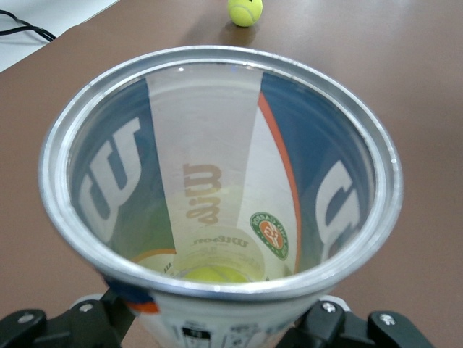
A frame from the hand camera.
Relative to where the gripper currently aims, the upright open ball can at x=218, y=175 lies 0.1 cm to the right and 6.3 cm up.
